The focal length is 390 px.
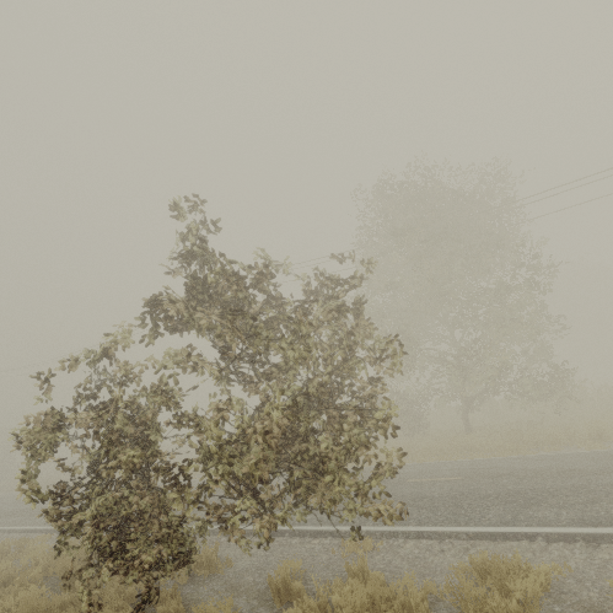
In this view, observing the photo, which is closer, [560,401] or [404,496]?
[404,496]

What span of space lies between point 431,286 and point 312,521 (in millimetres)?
14399

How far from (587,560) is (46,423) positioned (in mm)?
7833

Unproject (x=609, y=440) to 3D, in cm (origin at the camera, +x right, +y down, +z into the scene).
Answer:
(1088, 484, 1355)

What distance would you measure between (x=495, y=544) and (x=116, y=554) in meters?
5.82

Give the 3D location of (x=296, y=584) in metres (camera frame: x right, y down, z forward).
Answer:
(-0.14, 3.97, 5.26)

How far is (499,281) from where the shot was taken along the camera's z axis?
16.7 metres

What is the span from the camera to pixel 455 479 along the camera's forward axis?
10063 millimetres

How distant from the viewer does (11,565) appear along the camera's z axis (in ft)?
29.1

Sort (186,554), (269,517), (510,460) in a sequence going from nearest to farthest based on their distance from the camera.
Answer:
(269,517) < (186,554) < (510,460)

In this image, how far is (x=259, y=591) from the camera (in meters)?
5.85

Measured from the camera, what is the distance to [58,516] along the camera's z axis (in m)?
4.76

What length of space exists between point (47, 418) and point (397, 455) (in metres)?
5.01

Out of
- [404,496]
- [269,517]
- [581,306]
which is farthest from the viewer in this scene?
[581,306]

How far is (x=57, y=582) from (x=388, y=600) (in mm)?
7138

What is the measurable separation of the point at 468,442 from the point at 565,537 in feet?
38.6

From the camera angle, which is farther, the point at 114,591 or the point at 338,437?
the point at 114,591

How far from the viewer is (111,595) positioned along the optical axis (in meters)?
5.76

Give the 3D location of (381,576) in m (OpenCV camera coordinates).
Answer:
(1.04, 3.77, 5.13)

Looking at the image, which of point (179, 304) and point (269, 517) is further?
point (179, 304)

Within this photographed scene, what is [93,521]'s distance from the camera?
16.1ft

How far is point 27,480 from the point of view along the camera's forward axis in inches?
190
